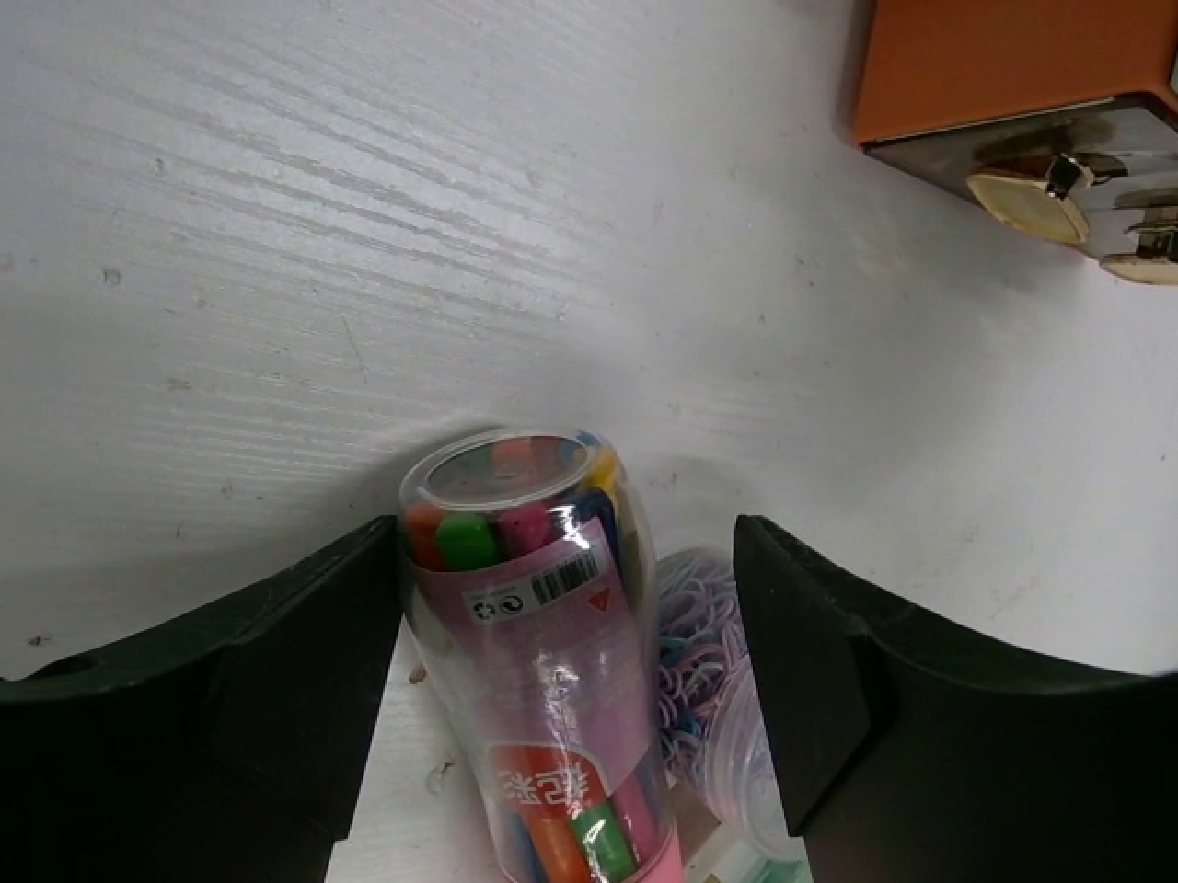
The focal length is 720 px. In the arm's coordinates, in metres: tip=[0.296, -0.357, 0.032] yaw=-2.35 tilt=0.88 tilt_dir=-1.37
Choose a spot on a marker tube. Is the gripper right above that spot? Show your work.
Marker tube: at (536, 628)
Going straight down, the gripper lands at: (566, 530)
Error right in the image ≈ -0.017 m
Error up in the image ≈ -0.011 m
Image right, in the arm's axes = (cos(yaw), sin(yaw)) = (cos(-2.35), sin(-2.35)) = (-0.703, -0.711)
Image up, in the arm's axes = (-sin(yaw), cos(yaw)) = (0.711, -0.703)
Move = error right × image right + error up × image up = -0.017 × (-0.703, -0.711) + (-0.011) × (0.711, -0.703) = (0.004, 0.020) m
Goal = tip + move = (0.296, -0.357) + (0.004, 0.020) = (0.300, -0.337) m
Length of the move = √(0.004² + 0.020²) = 0.02040 m
Lined up (within 0.02 m)? 0.02040 ≥ 0.02, so no
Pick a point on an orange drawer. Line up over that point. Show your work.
Orange drawer: at (1004, 63)
Going straight down, the gripper lands at: (566, 530)
Error right in the image ≈ 0.100 m
Error up in the image ≈ 0.098 m
Image right, in the arm's axes = (cos(yaw), sin(yaw)) = (cos(-2.35), sin(-2.35)) = (-0.703, -0.711)
Image up, in the arm's axes = (-sin(yaw), cos(yaw)) = (0.711, -0.703)
Move = error right × image right + error up × image up = 0.100 × (-0.703, -0.711) + 0.098 × (0.711, -0.703) = (-0.001, -0.140) m
Goal = tip + move = (0.296, -0.357) + (-0.001, -0.140) = (0.295, -0.497) m
Length of the move = √((-0.001)² + (-0.140)²) = 0.140 m
Lined up before moving (within 0.02 m)? 0.140 ≥ 0.02, so no
